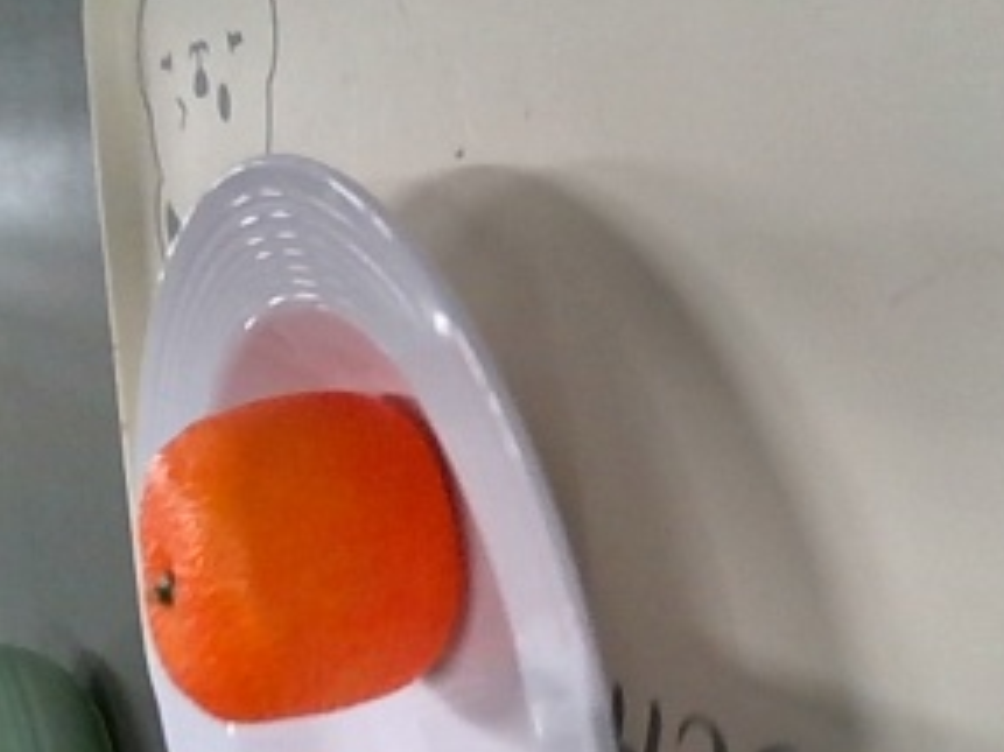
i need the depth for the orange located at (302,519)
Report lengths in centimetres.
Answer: Approximately 26.2 centimetres.
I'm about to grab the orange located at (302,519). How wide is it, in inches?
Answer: About 2.5 inches, judging by the image.
